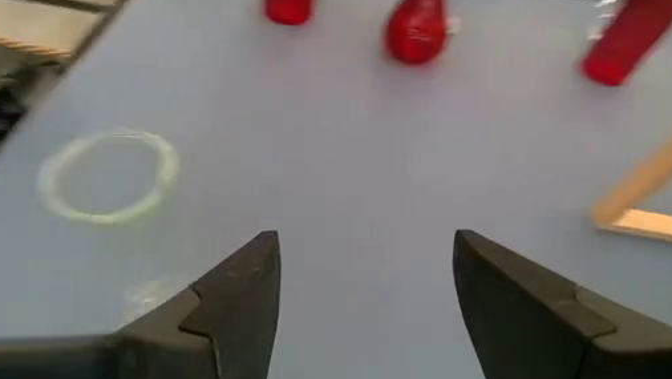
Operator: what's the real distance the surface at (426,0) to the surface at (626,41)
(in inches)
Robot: 8.6
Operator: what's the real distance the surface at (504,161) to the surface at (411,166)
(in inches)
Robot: 3.5
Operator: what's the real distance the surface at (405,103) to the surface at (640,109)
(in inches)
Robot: 10.3
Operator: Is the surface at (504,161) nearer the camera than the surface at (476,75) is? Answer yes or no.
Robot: Yes
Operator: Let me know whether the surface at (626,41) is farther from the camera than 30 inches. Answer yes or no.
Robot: No
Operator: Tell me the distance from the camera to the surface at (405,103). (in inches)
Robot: 16.5
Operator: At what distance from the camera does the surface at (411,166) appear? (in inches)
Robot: 14.6
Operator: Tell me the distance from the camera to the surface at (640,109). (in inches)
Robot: 18.2
